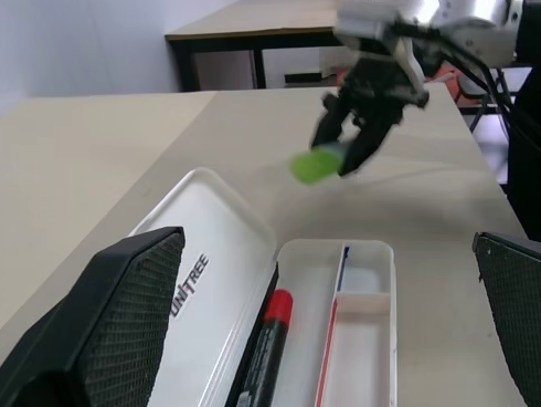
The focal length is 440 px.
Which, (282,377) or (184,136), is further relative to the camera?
(184,136)

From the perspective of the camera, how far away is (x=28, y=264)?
36.4 centimetres

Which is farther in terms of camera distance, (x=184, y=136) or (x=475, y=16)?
(x=184, y=136)

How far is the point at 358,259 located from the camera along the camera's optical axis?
313mm

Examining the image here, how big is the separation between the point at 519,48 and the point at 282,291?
25.3 centimetres

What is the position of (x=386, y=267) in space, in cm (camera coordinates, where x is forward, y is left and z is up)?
(30.2, -8.2, -4.5)

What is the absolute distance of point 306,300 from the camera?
0.290 meters

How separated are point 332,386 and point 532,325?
172 millimetres

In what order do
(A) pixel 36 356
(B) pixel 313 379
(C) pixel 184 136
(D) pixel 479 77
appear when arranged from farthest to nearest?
(C) pixel 184 136
(D) pixel 479 77
(B) pixel 313 379
(A) pixel 36 356

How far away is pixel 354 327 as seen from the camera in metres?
0.262

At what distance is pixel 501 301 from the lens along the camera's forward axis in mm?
87

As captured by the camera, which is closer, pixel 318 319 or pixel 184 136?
pixel 318 319

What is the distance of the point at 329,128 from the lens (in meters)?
0.372

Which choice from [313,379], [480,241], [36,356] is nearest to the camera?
[36,356]

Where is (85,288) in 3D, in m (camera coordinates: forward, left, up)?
(0.069, 0.029, -0.013)

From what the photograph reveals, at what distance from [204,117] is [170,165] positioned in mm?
165

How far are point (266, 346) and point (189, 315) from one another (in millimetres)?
48

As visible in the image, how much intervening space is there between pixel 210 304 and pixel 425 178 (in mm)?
260

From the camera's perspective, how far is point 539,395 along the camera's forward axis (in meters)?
0.071

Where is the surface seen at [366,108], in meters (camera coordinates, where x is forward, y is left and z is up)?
(0.350, -0.077, 0.076)

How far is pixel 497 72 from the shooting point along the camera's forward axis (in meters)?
0.336

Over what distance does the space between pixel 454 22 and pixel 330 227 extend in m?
0.180

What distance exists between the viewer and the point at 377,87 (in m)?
0.335
